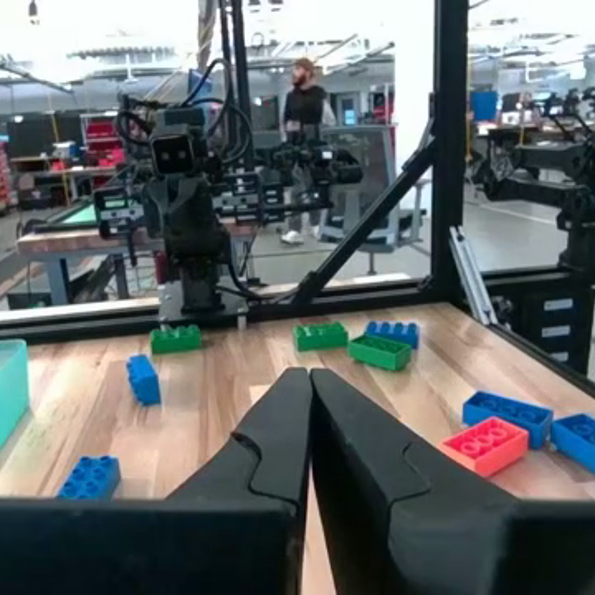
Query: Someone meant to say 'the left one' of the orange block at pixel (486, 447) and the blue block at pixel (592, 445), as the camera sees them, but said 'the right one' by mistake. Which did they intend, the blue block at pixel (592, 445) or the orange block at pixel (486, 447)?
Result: the orange block
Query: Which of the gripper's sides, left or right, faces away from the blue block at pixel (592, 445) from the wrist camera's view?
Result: left
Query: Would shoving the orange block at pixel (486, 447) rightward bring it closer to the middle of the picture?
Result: no
